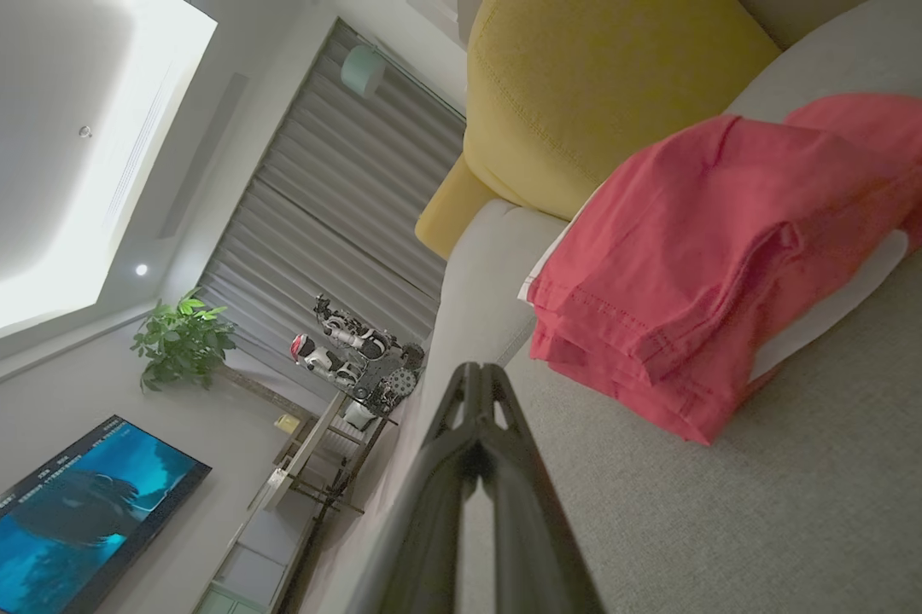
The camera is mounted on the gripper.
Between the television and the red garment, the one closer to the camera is the red garment.
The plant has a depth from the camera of 3.17 m.
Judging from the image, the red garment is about 0.22 m long.
